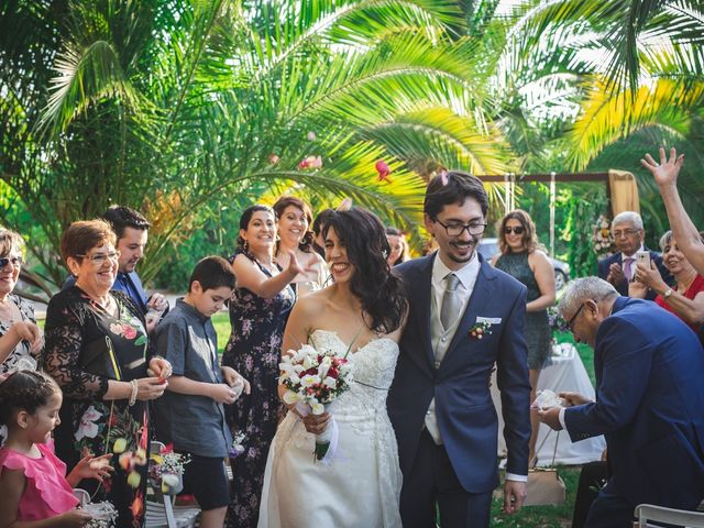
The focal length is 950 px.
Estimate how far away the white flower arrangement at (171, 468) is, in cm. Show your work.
Endpoints: (169, 445), (169, 493)
Real size ≈ 25.2 cm
Size in pixels = 493 − 445 = 48 px
Distance = focal length × real size ÷ size in pixels = 950 × 25.2 ÷ 48 = 498.8 cm
